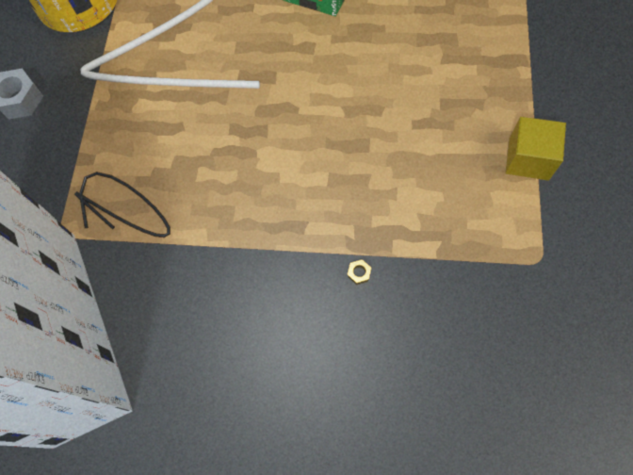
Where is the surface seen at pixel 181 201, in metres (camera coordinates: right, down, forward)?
(-0.115, -0.031, 0.491)

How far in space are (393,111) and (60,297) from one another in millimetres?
311

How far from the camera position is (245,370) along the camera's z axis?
0.437 meters

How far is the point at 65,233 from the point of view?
460 mm

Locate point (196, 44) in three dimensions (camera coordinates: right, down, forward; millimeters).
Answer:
(-115, -184, 551)

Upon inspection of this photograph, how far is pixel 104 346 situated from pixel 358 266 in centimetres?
20.3

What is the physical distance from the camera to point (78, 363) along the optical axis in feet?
1.188

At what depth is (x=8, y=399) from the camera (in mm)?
289

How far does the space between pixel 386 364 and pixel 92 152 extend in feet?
1.033

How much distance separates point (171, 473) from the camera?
412 mm

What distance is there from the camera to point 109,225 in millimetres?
482

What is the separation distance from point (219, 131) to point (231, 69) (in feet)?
0.220

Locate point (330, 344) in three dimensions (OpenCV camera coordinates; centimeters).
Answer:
(1.0, 8.1, 44.2)

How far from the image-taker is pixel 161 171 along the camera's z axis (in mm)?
502

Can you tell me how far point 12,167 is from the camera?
511mm

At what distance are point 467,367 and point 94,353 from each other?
26.8 cm

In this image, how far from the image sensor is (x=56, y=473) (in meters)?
0.415
